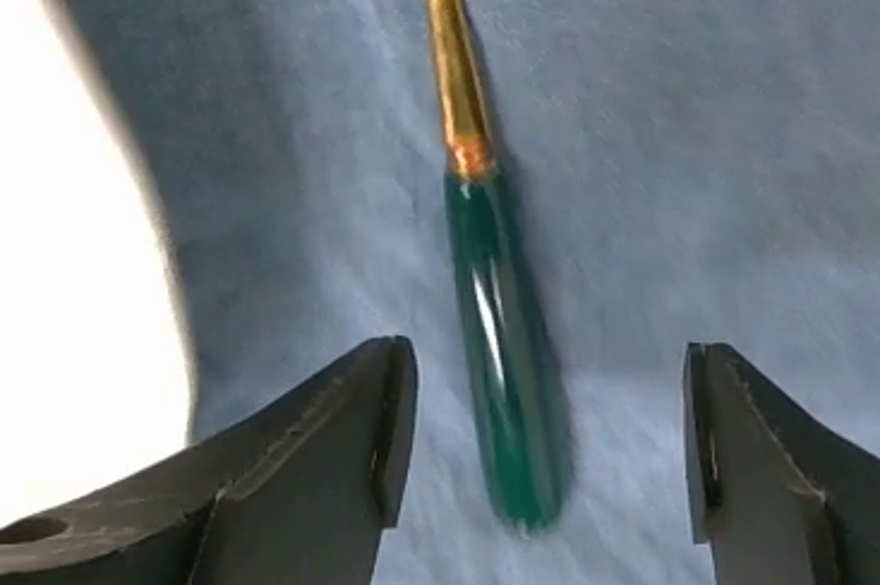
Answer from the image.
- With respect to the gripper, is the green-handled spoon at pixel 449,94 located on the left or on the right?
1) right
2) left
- 2) left
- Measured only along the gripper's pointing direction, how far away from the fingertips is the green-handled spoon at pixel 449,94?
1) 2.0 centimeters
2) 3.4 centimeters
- 2) 3.4 centimeters
